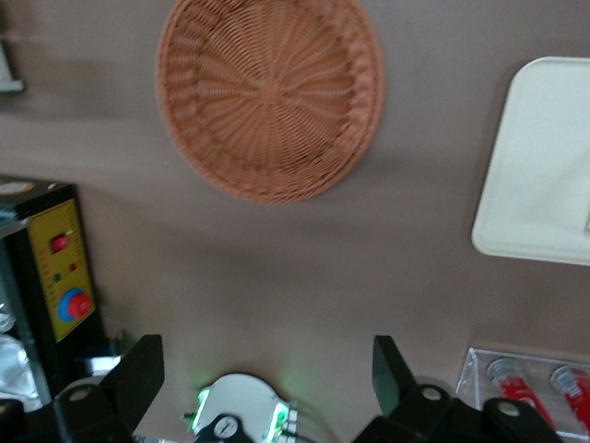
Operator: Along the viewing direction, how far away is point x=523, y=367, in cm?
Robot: Somewhere near 58.5 cm.
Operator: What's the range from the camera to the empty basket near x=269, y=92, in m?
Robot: Depth: 0.490 m.
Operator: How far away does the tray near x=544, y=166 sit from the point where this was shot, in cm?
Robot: It's roughly 47.5 cm from the lens.
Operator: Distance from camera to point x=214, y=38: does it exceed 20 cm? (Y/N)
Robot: Y
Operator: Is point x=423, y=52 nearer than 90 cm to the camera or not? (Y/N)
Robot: Y
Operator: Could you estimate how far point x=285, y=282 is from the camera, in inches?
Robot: Estimated at 24.1 in.
